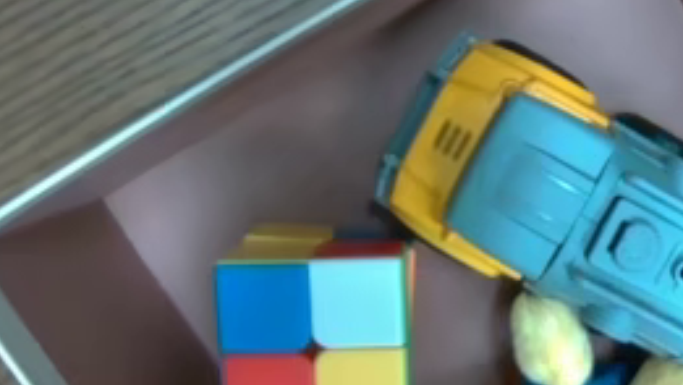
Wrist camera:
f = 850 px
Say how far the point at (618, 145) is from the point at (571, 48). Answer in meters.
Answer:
~0.073 metres
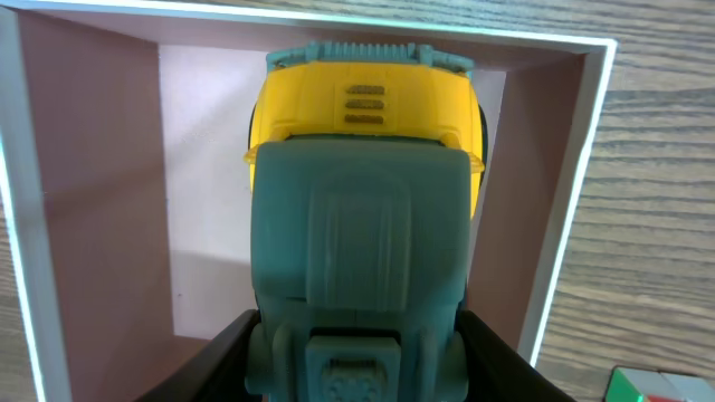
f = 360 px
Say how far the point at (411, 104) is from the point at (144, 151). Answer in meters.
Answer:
~0.176 metres
